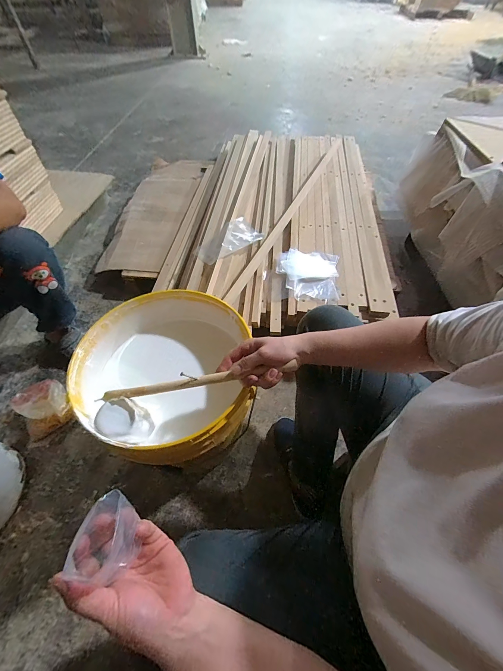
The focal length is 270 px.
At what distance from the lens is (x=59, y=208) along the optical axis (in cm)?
109.3

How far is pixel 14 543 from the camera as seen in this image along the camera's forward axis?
62.2 cm

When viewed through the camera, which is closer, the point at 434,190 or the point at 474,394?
the point at 474,394

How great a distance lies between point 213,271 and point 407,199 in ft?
2.968

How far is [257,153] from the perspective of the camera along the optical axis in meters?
1.228

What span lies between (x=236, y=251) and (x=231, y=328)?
345 millimetres

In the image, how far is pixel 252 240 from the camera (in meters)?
0.891

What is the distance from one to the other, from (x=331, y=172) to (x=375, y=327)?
1.006m

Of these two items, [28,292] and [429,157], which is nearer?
[28,292]

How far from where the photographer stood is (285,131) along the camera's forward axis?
1992 millimetres

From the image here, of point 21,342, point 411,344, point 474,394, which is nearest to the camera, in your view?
point 474,394

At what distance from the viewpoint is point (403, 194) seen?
112.8 cm

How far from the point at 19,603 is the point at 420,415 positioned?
857 mm

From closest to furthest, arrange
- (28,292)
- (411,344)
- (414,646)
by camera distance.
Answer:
(414,646) < (411,344) < (28,292)

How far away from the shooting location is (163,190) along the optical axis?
127.6 cm

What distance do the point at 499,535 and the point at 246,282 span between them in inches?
26.94

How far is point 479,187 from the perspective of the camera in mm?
781

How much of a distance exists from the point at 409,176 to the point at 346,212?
13.50 inches

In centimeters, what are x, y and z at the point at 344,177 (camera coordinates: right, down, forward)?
(39.6, -67.0, 116.0)

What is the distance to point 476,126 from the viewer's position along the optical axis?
3.144 feet

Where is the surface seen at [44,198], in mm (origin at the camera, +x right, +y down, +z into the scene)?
(-781, -515, 1033)

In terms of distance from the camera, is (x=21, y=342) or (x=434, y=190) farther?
(x=434, y=190)

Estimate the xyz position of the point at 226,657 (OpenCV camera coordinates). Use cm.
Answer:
(-2.2, 27.9, 23.8)
